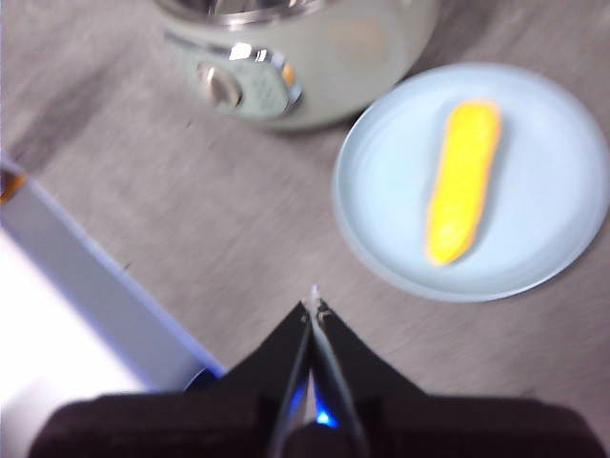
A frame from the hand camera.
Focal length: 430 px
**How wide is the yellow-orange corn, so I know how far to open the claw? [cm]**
~3.8 centimeters

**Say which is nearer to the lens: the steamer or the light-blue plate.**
the steamer

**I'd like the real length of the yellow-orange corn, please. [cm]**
~13.1 centimeters

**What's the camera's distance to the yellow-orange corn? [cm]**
~32.3 centimeters

